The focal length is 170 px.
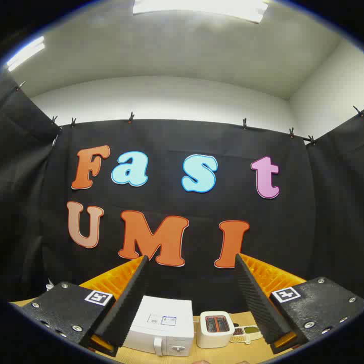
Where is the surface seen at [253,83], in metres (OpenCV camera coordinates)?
(1.095, -1.835, 2.008)

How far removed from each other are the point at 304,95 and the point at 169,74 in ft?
7.102

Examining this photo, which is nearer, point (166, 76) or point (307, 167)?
point (307, 167)

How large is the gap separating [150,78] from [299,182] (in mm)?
2536

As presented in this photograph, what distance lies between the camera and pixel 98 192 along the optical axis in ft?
2.803

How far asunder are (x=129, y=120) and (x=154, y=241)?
0.901 metres

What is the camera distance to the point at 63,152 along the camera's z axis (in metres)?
0.963

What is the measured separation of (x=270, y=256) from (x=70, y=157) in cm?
141.7

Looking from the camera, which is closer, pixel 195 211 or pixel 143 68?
pixel 195 211

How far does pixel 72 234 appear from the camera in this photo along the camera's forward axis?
2.558 feet

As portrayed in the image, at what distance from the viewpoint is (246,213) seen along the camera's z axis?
77.0 cm

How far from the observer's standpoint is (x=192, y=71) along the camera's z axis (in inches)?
76.76

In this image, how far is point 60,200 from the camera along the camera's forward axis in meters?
0.845

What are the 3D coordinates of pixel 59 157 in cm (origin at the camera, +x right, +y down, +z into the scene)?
(-88.6, -21.3, 94.2)

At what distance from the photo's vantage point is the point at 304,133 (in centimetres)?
187.0

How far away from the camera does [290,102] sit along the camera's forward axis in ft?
6.907
